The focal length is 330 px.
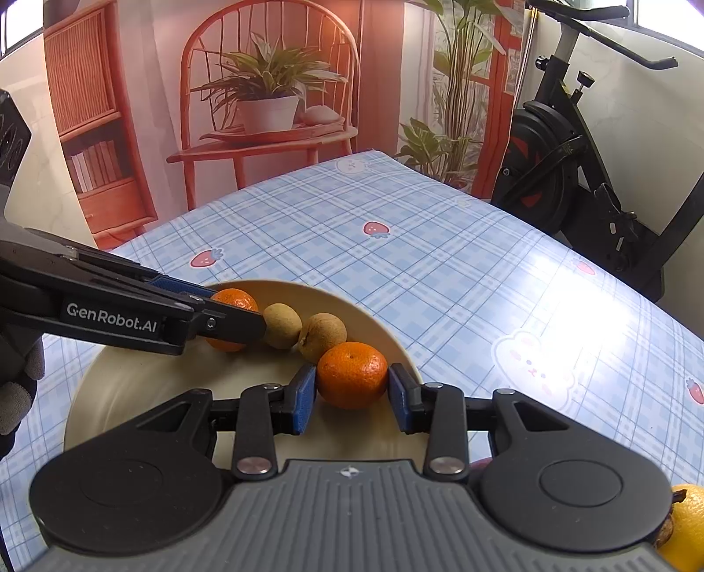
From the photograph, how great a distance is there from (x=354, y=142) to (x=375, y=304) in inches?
26.22

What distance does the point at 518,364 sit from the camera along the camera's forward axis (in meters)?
0.19

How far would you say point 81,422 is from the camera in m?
0.12

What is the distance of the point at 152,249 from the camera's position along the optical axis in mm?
286

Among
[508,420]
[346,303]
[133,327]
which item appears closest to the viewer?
[508,420]

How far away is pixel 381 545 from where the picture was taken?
38 millimetres

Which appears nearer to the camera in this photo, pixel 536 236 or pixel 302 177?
pixel 536 236

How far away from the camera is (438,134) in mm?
816

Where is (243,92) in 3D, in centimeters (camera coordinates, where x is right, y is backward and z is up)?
(-23.3, -60.5, 43.8)

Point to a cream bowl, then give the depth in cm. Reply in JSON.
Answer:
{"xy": [343, 304], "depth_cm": 19.4}

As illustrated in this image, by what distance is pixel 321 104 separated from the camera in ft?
2.24

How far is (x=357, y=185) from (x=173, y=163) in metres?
0.53

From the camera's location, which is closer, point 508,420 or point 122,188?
point 508,420

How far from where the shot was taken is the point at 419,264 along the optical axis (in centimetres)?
27.0

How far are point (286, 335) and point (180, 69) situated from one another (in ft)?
2.23

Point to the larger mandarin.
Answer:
(233, 298)

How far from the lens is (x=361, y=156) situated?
0.47 metres

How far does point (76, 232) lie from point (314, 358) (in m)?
0.86

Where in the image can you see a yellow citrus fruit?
[686, 523]

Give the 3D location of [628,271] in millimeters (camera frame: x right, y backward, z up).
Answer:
(752, -644, 53)
